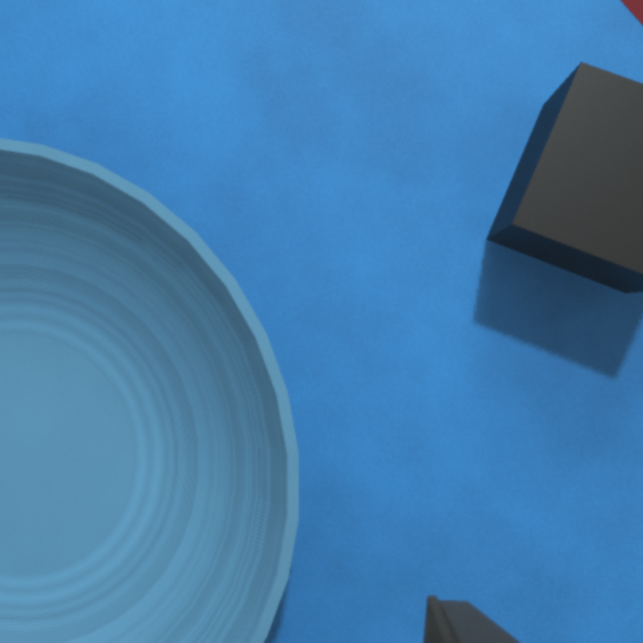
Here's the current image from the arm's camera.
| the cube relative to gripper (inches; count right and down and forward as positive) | 4.1, -2.1, 4.0 |
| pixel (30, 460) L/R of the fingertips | left |
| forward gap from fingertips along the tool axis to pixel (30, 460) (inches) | 5.5 |
